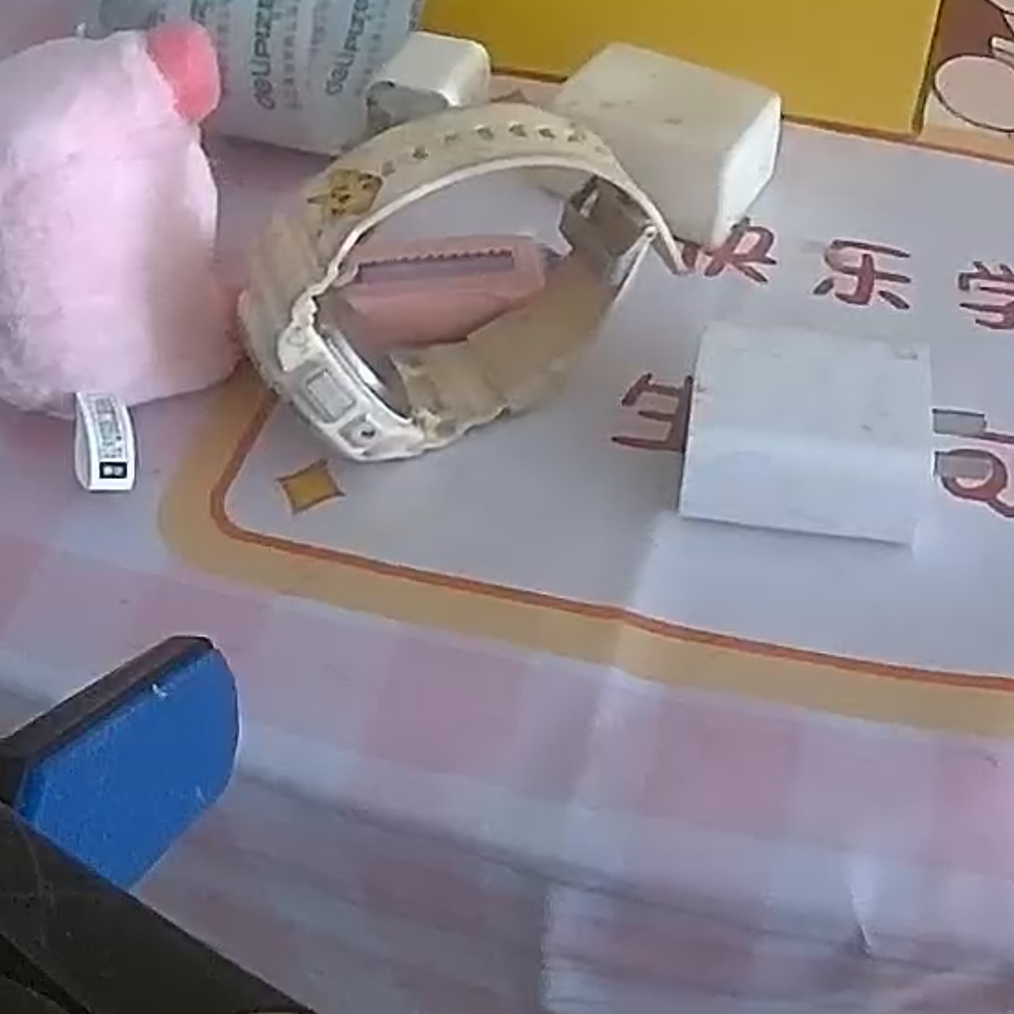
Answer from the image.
After a horizontal flip of the image, would the white charger block located at (812,433) sit on the left side of the tape roll?
Answer: Yes
Scanning the image from left to right, is the cream watch passed before the pink plush toy?
Answer: No
Discarding the one that sits lower in the picture, which of the pink plush toy or the white charger block located at (812,433) is kept?
Answer: The pink plush toy
With x increasing rightward, is the step dx from the image centre to the tape roll positive?
Answer: No
If the two objects switched spots, which would shift right in the camera's view, the cream watch or the pink plush toy?
Answer: The pink plush toy
Someone sees this photo reflected in a mirror. Which half, left or right, should they look at to find the white charger block located at (812,433)?
Answer: Left
